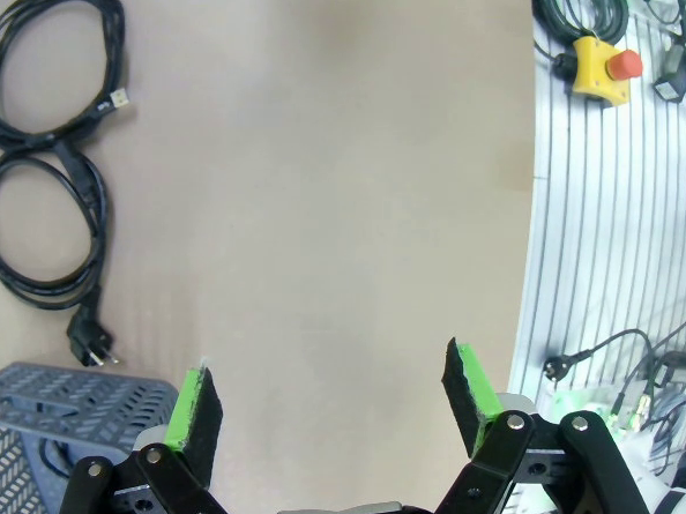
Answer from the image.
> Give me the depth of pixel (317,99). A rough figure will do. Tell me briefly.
Its depth is about 313 millimetres.
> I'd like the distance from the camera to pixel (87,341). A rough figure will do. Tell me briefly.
296 millimetres, roughly.
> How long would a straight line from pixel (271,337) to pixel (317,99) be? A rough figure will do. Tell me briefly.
The distance is about 195 millimetres.
